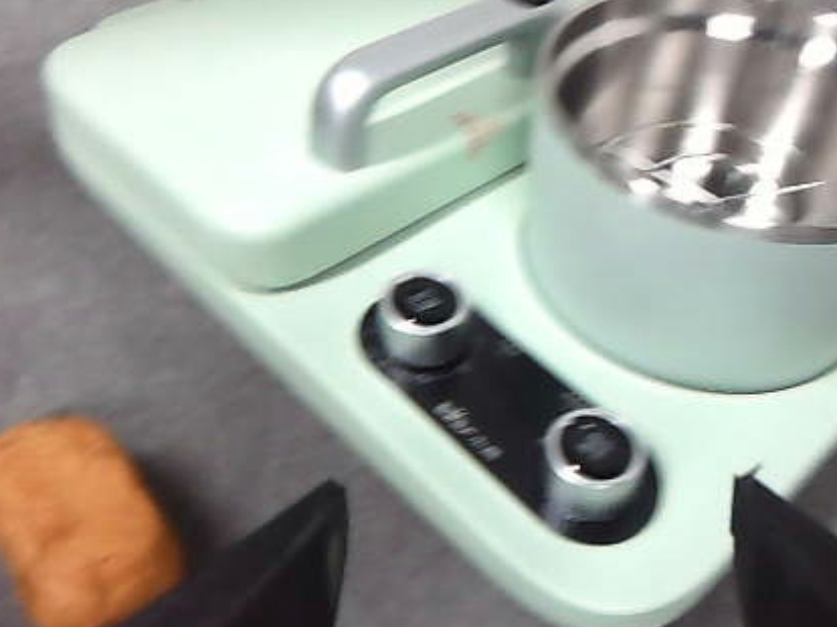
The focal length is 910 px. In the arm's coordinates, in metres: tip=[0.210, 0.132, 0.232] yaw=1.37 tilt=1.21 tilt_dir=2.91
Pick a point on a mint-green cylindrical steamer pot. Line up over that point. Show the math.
Mint-green cylindrical steamer pot: pixel (745, 170)
Going straight down, the gripper lands: below the picture
Error right in the picture ~ 0.099 m
Error up in the picture ~ 0.258 m
Picture right, in the arm's axes = (cos(yaw), sin(yaw)) = (cos(1.37), sin(1.37)) = (0.199, 0.980)
Picture up, in the arm's axes = (-sin(yaw), cos(yaw)) = (-0.980, 0.199)
Move = error right * picture right + error up * picture up = 0.099 * (0.199, 0.980) + 0.258 * (-0.980, 0.199) = (-0.233, 0.148) m
Target = tip + move = (0.210, 0.132) + (-0.233, 0.148) = (-0.023, 0.280) m
Distance to move = sqrt((-0.233)**2 + 0.148**2) = 0.276 m
Already lined up (within 0.02 m)? 0.276 >= 0.02, so no
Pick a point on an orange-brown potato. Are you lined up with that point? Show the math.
Orange-brown potato: pixel (87, 545)
Going straight down, the gripper lands: below the picture
Error right in the picture ~ -0.130 m
Error up in the picture ~ 0.090 m
Picture right, in the arm's axes = (cos(yaw), sin(yaw)) = (cos(1.37), sin(1.37)) = (0.199, 0.980)
Picture up, in the arm's axes = (-sin(yaw), cos(yaw)) = (-0.980, 0.199)
Move = error right * picture right + error up * picture up = -0.130 * (0.199, 0.980) + 0.090 * (-0.980, 0.199) = (-0.114, -0.109) m
Target = tip + move = (0.210, 0.132) + (-0.114, -0.109) = (0.096, 0.023) m
Distance to move = sqrt((-0.114)**2 + (-0.109)**2) = 0.158 m
Lined up (within 0.02 m)? 0.158 >= 0.02, so no
